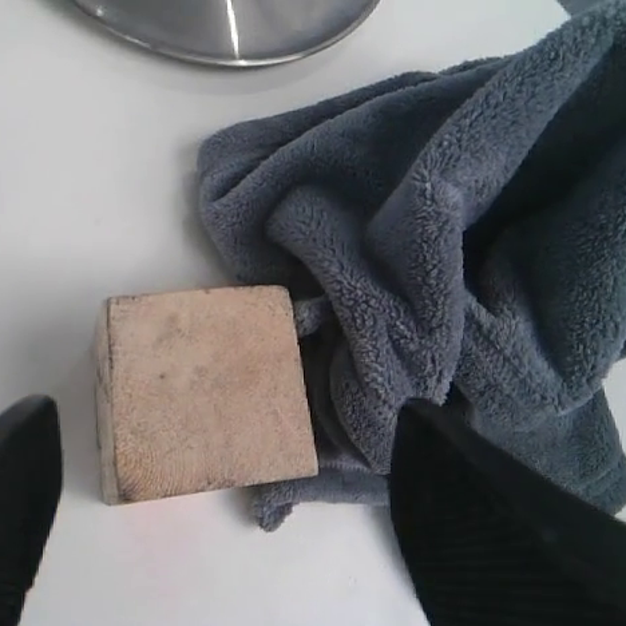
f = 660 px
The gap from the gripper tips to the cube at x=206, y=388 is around 13.6 cm.
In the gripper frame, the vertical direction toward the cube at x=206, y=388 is down.
